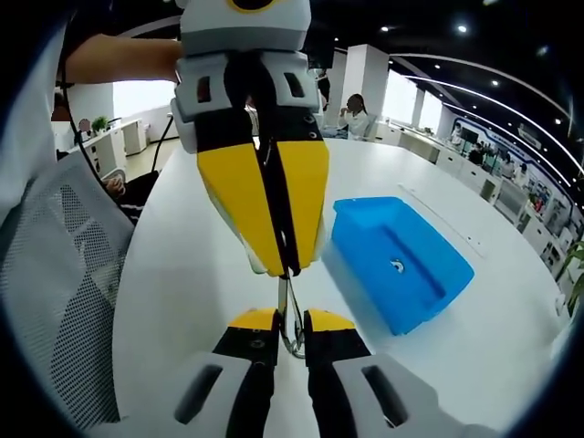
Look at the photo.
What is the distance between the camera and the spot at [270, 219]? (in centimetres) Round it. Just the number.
6
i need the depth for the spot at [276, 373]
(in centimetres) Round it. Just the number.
12
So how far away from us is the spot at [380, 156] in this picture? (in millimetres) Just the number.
667
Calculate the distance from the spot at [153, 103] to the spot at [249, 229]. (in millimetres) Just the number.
4705
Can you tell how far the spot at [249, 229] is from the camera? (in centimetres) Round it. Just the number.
6
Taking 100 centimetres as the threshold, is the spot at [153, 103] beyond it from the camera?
yes
